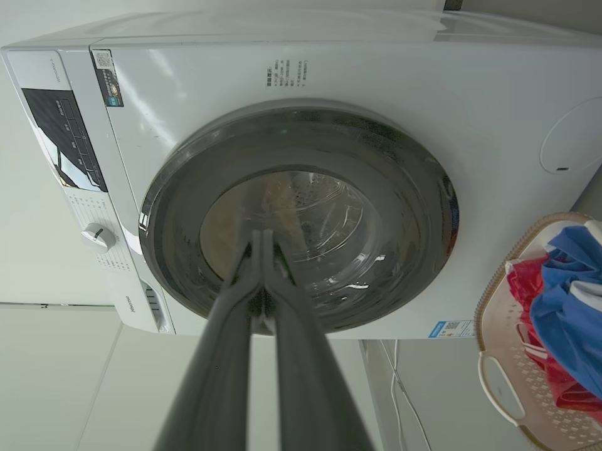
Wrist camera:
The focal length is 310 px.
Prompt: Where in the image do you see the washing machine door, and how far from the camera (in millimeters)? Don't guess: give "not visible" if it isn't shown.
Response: <412, 207>, 452mm

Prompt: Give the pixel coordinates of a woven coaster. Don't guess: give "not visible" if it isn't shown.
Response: not visible

